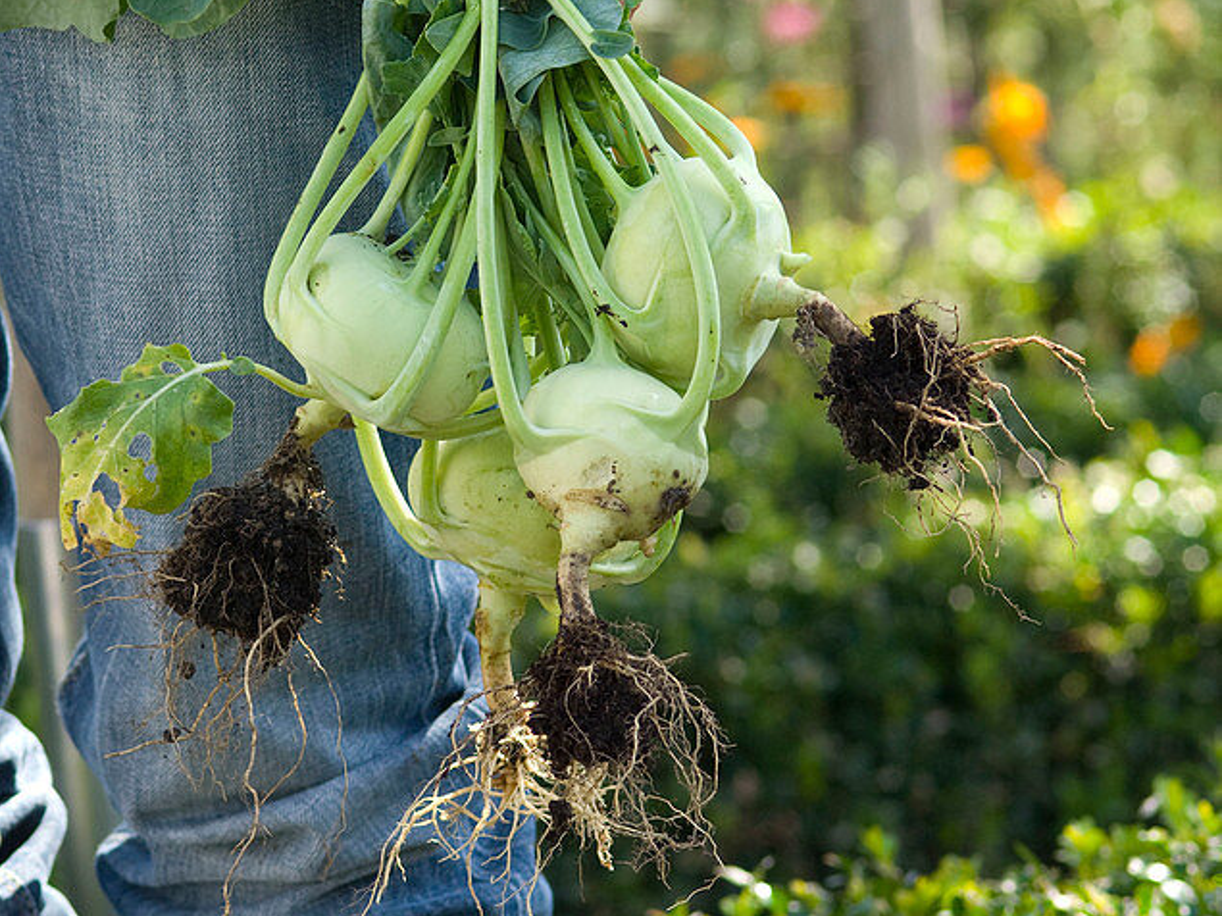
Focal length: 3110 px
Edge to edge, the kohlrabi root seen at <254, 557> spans 6.8 cm.
